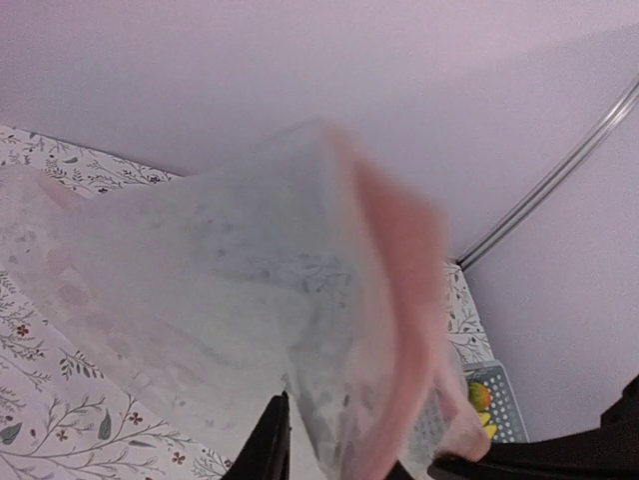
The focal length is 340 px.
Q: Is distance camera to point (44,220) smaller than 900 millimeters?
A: yes
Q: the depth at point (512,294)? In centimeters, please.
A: around 72 centimeters
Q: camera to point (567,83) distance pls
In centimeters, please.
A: around 48 centimeters
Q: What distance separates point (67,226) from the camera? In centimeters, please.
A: around 39 centimeters
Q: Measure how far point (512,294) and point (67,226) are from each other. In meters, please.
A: around 0.89 meters
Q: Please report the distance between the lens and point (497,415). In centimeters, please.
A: around 49 centimeters
